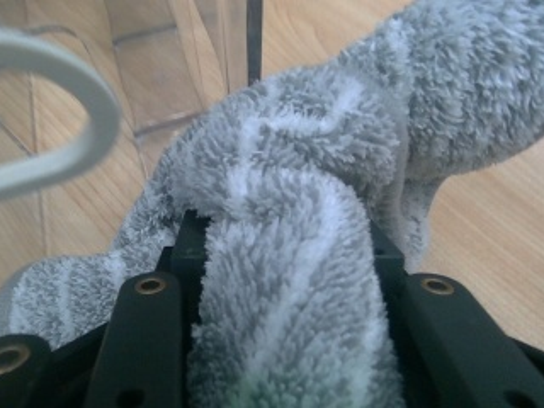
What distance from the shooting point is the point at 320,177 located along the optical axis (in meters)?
0.083

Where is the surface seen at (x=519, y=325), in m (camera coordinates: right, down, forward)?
(0.103, 0.051, 0.164)

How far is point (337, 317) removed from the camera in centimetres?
6.7

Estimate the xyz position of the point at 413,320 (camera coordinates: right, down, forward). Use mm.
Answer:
(25, 21, 69)

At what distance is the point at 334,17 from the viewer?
240 millimetres

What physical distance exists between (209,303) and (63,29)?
0.816ft

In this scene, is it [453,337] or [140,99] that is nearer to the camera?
[453,337]

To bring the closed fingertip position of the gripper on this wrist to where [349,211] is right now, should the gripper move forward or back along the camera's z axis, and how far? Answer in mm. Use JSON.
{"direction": "back", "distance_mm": 33}

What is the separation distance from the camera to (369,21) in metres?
0.239

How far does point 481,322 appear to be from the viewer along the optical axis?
6.6cm

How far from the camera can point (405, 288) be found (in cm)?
7.5

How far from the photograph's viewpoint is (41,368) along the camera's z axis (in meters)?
0.053

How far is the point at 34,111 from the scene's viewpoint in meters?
0.206

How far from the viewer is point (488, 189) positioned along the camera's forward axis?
0.190 m

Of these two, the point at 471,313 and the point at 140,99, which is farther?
the point at 140,99

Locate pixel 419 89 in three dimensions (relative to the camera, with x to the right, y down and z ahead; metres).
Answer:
(0.036, -0.028, 0.095)

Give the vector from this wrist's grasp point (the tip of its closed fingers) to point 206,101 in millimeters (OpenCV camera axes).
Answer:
(-36, -68, 98)

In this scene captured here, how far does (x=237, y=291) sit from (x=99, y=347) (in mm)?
28

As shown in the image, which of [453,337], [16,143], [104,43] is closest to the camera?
[453,337]

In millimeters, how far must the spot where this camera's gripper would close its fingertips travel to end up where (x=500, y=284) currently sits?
120

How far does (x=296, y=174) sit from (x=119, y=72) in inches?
7.28

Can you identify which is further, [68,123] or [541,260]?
[68,123]

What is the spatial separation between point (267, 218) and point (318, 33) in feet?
0.635

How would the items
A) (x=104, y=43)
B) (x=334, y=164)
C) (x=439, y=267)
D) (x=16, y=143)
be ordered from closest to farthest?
(x=334, y=164)
(x=439, y=267)
(x=16, y=143)
(x=104, y=43)

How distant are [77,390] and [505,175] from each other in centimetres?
20.5

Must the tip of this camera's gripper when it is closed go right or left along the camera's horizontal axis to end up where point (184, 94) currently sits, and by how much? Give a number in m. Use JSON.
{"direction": "left", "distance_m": 0.050}

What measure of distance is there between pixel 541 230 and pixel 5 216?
261 mm
